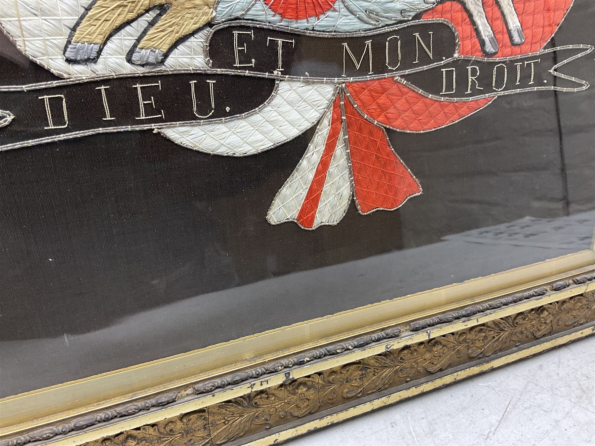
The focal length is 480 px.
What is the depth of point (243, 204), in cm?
36.1
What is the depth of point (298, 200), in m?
0.377
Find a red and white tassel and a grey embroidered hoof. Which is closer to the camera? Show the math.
Red and white tassel: at (342, 172), depth ≈ 38.8 cm
Grey embroidered hoof: at (81, 52), depth ≈ 29.9 cm
Depths: 29.9 < 38.8
Closer to the camera: grey embroidered hoof
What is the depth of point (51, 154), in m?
0.309
